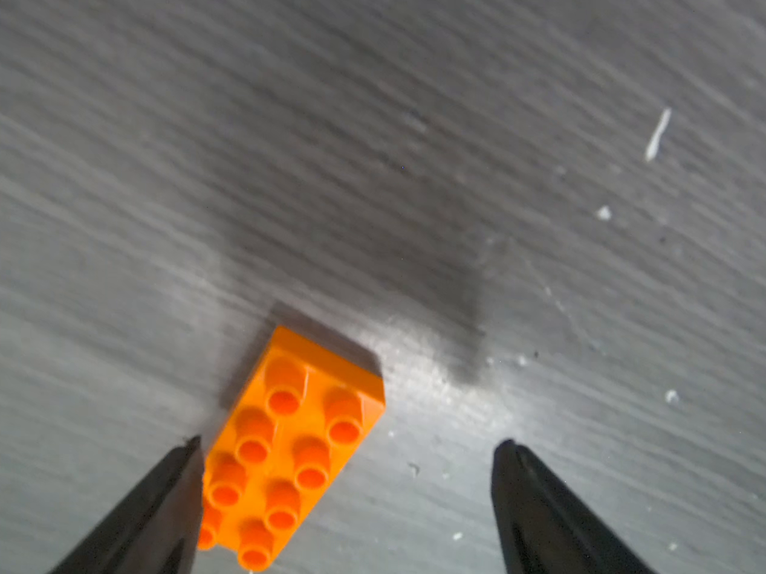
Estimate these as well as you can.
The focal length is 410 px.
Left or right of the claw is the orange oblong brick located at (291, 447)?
Left
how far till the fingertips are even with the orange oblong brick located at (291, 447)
0.6cm
